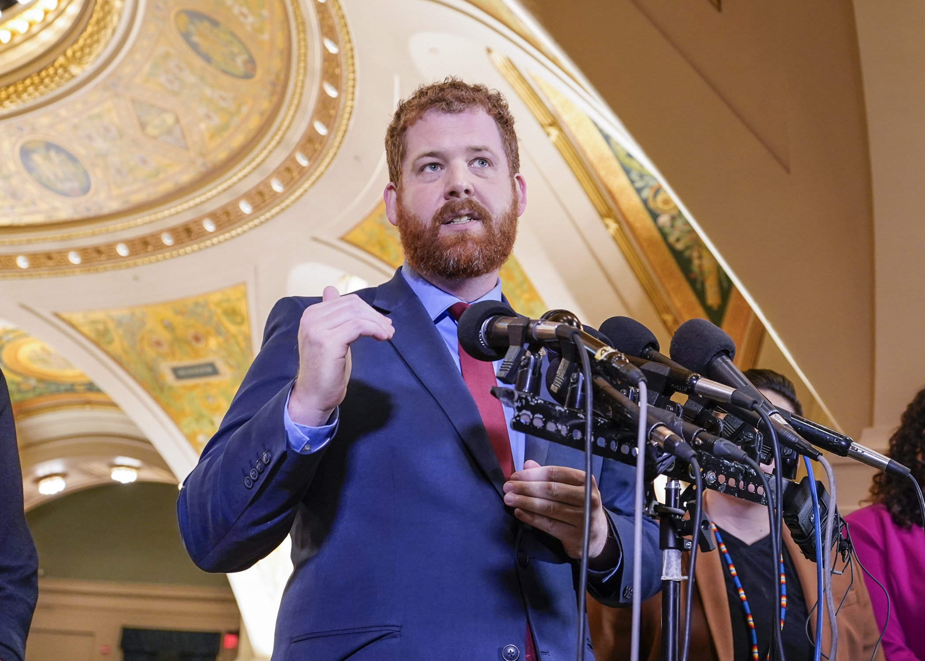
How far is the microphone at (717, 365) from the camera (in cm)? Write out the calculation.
Opposite edges: (672, 338), (821, 453)
Physical size parallel to the image plane: about 30.6 cm
Apparent size = sqrt((821 - 672)^2 + (453 - 338)^2) = 188 px
Focal length: about 860 px
Distance from the camera = focal length * physical size / apparent size = 860 * 30.6 / 188 = 140.0 cm
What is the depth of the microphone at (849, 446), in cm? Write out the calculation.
Opposite edges: (781, 416), (909, 469)
Physical size parallel to the image plane: about 21.5 cm
Apparent size = sqrt((909 - 781)^2 + (469 - 416)^2) = 139 px
Distance from the camera = focal length * physical size / apparent size = 860 * 21.5 / 139 = 133.0 cm
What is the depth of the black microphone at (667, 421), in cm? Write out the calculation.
Opposite edges: (593, 386), (751, 464)
Physical size parallel to the image plane: about 23.6 cm
Apparent size = sqrt((751 - 593)^2 + (464 - 386)^2) = 176 px
Distance from the camera = focal length * physical size / apparent size = 860 * 23.6 / 176 = 115.3 cm
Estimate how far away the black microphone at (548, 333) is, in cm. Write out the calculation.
Opposite edges: (458, 324), (637, 383)
Physical size parallel to the image plane: about 25.9 cm
Apparent size = sqrt((637 - 458)^2 + (383 - 324)^2) = 188 px
Distance from the camera = focal length * physical size / apparent size = 860 * 25.9 / 188 = 118.5 cm
